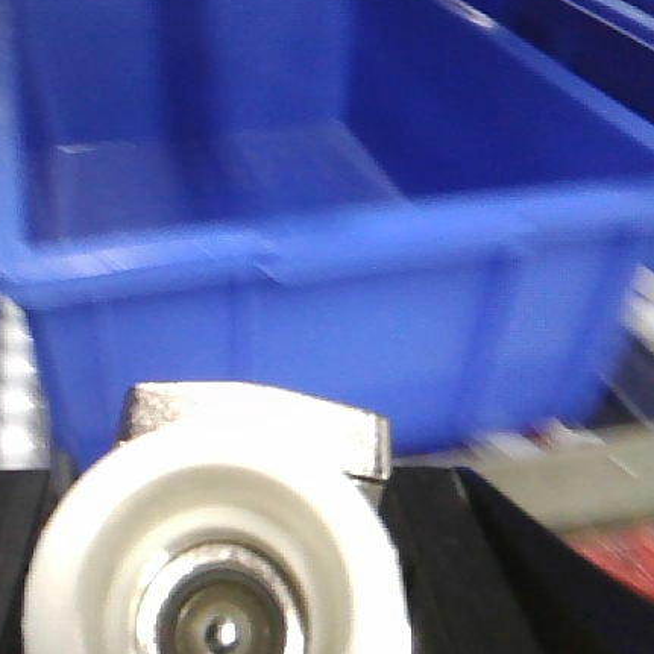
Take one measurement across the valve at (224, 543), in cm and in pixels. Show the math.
Physical span ≈ 4.3 cm
Opposite edges: (38, 543), (392, 543)
Span in pixels = 392 - 38 = 354 px
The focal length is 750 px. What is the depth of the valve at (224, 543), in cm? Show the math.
Distance from the camera = focal length × physical span / span in pixels = 750 × 4.3 / 354 = 9.1 cm
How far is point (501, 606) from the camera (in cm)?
8.5
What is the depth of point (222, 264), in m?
0.32
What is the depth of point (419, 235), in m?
0.35
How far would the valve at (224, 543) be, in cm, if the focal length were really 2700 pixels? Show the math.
Distance from the camera = focal length × physical span / span in pixels = 2700 × 4.3 / 354 = 32.8 cm
